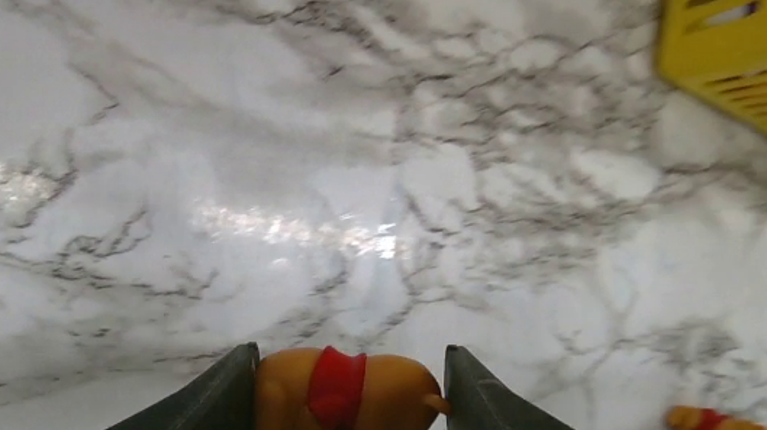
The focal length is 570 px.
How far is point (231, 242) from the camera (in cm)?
20.7
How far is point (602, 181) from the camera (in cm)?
30.8
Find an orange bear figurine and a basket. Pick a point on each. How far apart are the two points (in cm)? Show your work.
Orange bear figurine: pixel (322, 400), depth ≈ 13.4 cm
Basket: pixel (747, 44), depth ≈ 27.5 cm
Offset across the image ≈ 24.3 cm
Depth offset = 27.5 - 13.4 = 14.1 cm
Distance = √(offset across the image² + depth offset²) = √(24.3² + 14.1²) = 28.1 cm
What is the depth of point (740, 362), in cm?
39.1
